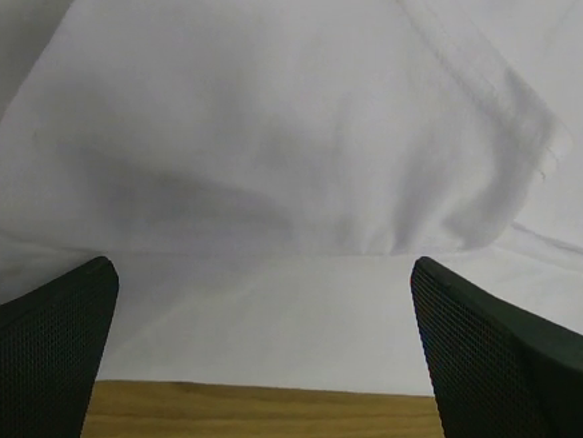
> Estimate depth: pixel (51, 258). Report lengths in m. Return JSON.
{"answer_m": 0.155}
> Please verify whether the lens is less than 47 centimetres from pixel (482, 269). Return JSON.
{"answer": true}
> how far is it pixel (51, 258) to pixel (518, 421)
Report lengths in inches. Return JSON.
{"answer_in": 5.1}
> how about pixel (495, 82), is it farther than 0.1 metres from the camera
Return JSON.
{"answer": true}
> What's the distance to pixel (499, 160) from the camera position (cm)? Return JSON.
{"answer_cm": 22.0}
